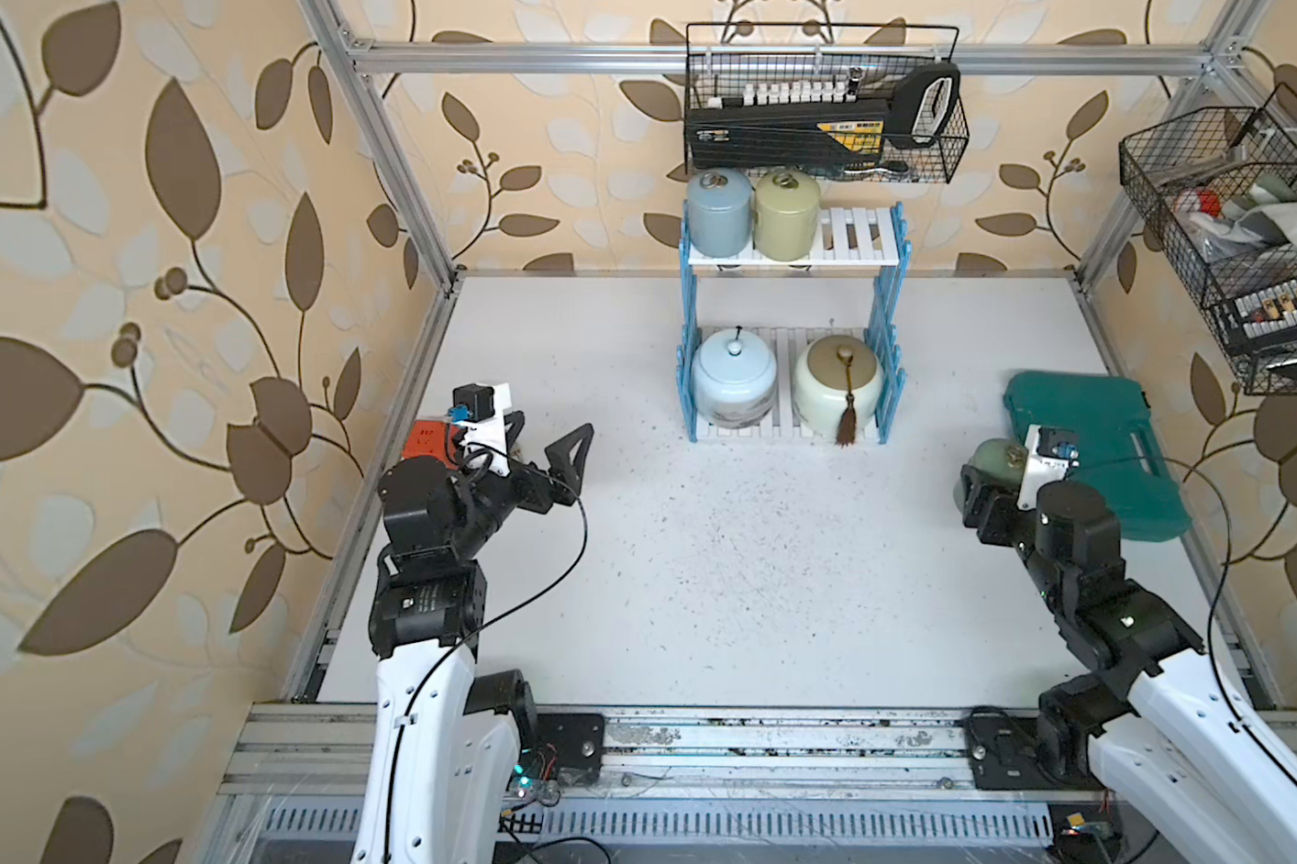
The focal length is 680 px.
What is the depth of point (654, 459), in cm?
100.0
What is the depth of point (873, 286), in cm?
103.3
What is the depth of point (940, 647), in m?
0.833
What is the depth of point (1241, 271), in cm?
72.1
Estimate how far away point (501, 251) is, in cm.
122.5
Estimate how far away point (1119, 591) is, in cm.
61.7
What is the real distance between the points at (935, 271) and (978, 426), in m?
0.346
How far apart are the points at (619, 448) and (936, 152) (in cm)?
62.4
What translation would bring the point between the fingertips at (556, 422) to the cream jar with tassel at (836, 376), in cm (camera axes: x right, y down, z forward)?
34.6, -4.3, 17.3
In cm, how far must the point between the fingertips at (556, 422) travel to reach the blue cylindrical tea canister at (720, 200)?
32.4
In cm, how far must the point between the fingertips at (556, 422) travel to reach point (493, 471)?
11.0
